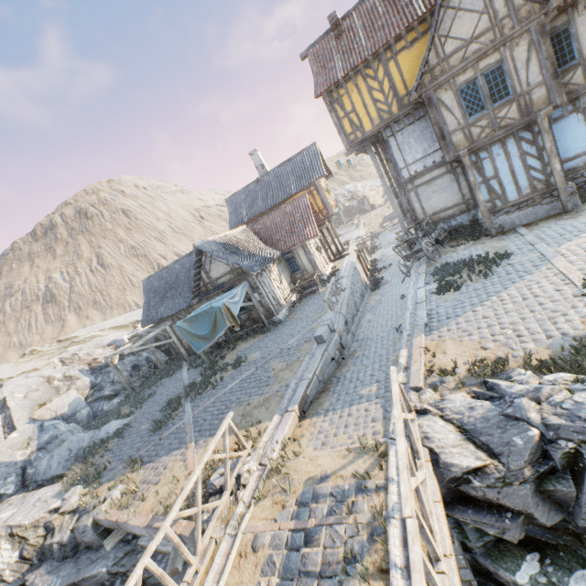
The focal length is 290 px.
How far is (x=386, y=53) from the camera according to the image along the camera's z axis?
45.3 feet

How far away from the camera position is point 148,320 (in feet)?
67.8

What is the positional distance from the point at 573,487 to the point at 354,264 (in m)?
19.7

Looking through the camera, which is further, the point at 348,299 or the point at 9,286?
the point at 9,286

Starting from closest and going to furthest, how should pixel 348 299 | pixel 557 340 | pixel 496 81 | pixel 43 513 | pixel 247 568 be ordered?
pixel 247 568, pixel 557 340, pixel 43 513, pixel 496 81, pixel 348 299

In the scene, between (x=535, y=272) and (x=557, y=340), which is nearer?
(x=557, y=340)

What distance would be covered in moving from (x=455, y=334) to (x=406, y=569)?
586 cm

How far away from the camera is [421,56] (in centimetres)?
1338

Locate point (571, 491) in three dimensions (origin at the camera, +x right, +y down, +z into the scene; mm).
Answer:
(4327, 3076, 4547)

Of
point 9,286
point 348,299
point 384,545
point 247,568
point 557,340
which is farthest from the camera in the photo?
point 9,286

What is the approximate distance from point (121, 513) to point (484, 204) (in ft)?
56.9

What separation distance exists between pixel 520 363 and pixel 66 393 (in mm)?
23748

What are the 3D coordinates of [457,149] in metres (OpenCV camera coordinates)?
(7.20, -6.27, 12.83)

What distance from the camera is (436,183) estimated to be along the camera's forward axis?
15.7m

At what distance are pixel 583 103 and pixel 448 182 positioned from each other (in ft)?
17.6

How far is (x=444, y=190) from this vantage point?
15.7 metres

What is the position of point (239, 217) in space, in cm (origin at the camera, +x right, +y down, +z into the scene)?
(-500, -705, 2733)

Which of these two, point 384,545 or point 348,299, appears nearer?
point 384,545

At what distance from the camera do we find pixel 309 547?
15.8 ft

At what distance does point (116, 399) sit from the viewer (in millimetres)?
18891

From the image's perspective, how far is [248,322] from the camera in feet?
61.0

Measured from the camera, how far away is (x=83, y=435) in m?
14.5

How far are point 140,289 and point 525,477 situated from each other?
245 ft
